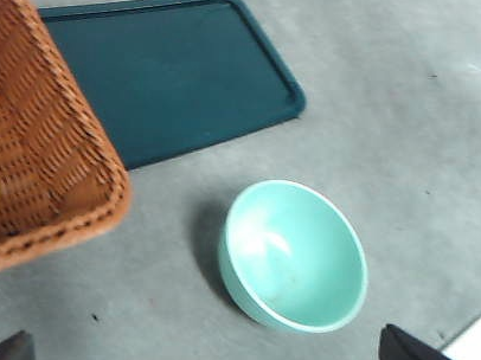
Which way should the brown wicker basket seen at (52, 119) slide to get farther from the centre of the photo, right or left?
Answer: left
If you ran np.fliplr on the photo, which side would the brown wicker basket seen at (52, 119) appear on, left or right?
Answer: right
